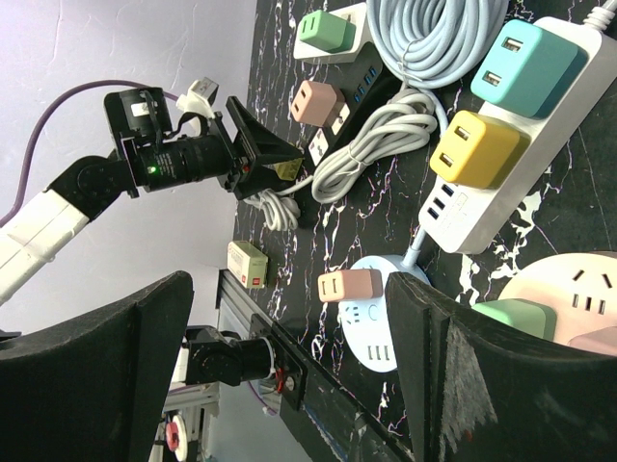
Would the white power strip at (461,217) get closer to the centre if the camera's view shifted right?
yes
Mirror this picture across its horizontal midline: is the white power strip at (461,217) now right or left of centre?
right
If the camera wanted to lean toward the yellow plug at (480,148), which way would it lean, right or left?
right
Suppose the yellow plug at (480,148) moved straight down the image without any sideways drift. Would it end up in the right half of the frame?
yes
